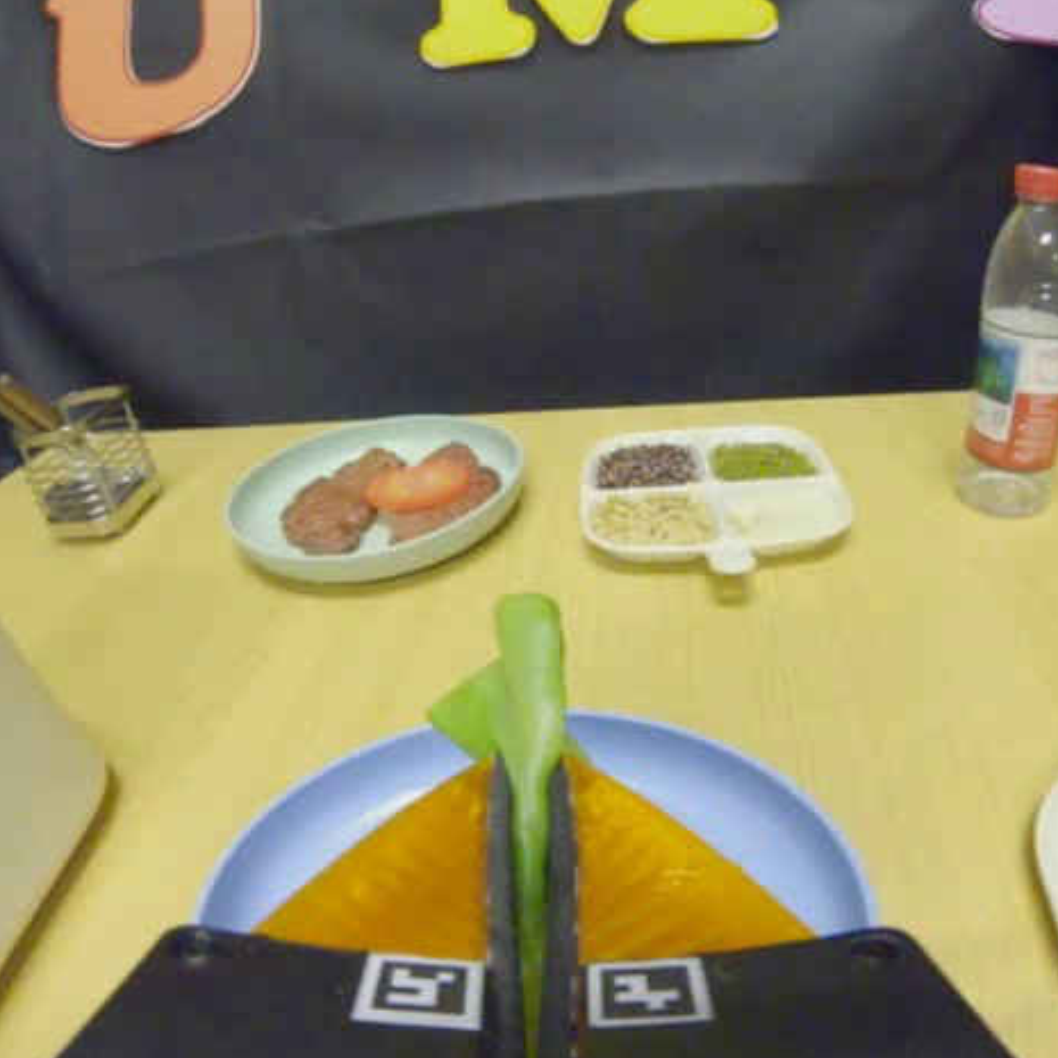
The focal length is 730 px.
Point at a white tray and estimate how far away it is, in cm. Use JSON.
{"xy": [788, 513], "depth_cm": 41.1}
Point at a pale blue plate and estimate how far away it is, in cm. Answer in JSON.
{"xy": [749, 813], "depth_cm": 20.5}
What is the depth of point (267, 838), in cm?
19.0
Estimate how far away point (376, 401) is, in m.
0.76
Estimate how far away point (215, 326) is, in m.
0.72
